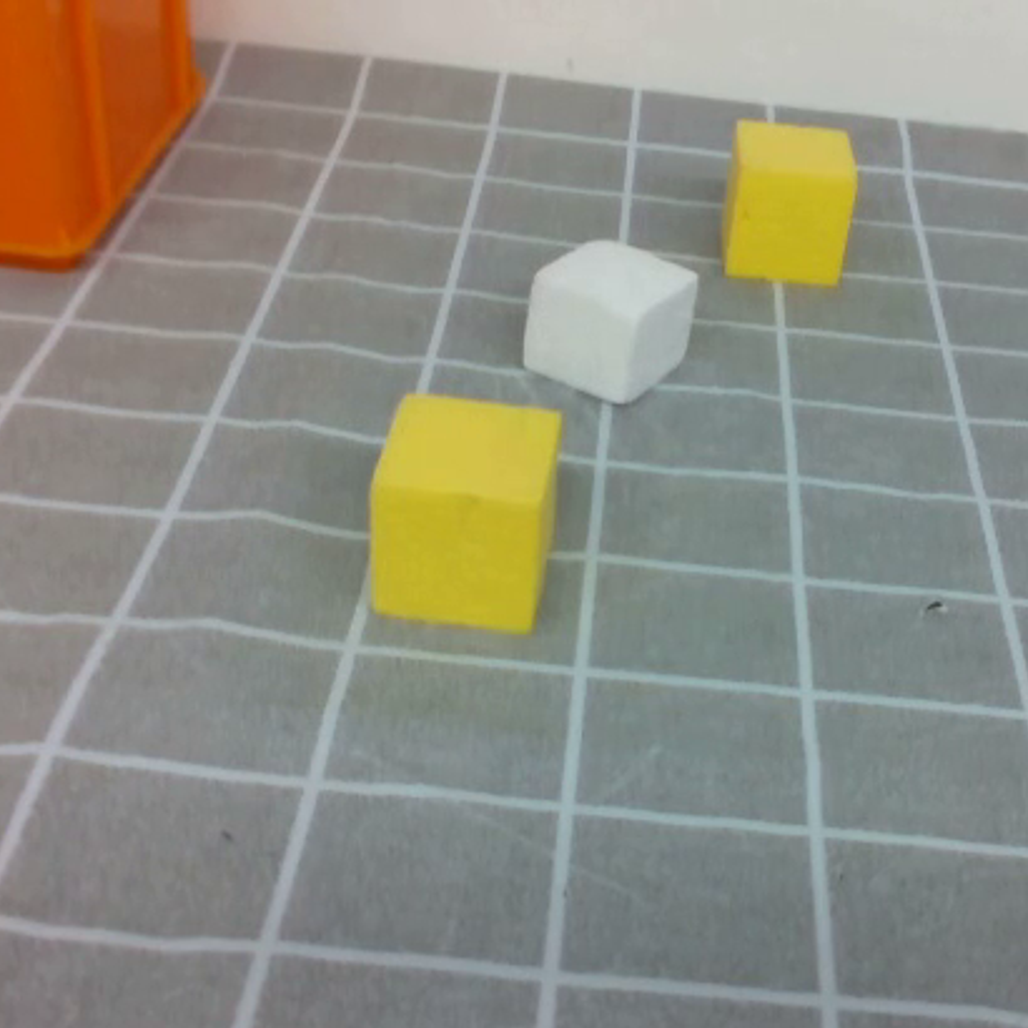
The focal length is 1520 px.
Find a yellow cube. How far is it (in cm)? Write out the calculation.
Position in the image: (465, 475)
Edge pixels: (446, 623), (476, 402)
Size in the image = √((476 − 446)² + (623 − 402)²) = 223 px
Physical size ≈ 4.9 cm
Distance = focal length × physical size / size in the image = 1520 × 4.9 / 223 = 33.4 cm
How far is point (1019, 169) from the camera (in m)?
0.56
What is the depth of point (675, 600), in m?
0.35
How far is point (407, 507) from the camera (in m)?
0.31
